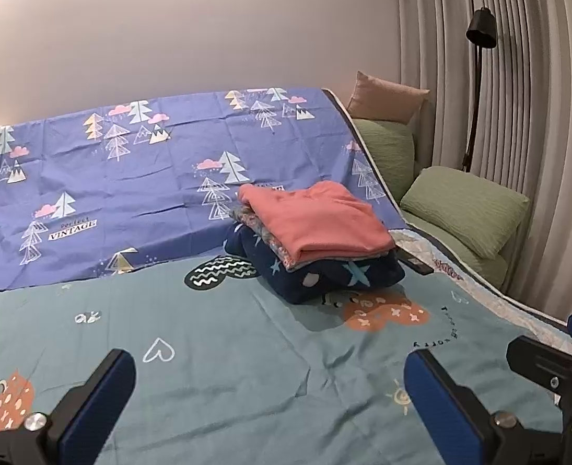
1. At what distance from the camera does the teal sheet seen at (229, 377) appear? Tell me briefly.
33.3 centimeters from the camera.
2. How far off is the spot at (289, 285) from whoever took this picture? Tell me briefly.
47.2 centimeters or so.
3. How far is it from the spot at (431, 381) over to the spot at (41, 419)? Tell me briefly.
Just about 11.6 centimeters.
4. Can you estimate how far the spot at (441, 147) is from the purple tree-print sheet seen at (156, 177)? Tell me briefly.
~128.7 centimeters
